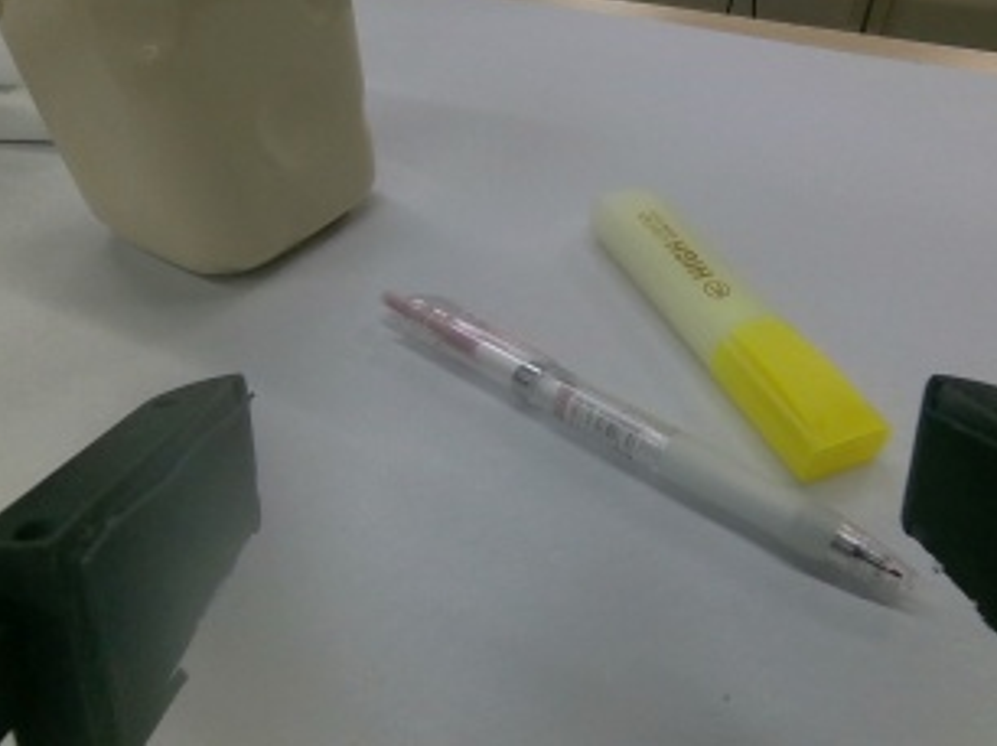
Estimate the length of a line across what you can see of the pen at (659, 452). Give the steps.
Actual span ≈ 14.6 cm
Opposite edges: (385, 302), (908, 589)
Span in the image = √((908 - 385)² + (589 - 302)²) = 597 px
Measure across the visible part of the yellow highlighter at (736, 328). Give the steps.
Actual span ≈ 2.3 cm
Opposite edges: (701, 359), (765, 303)
Span in the image = √((765 - 701)² + (359 - 303)²) = 85 px
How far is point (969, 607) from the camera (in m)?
0.14
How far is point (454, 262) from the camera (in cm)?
23.2
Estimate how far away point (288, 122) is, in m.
0.21
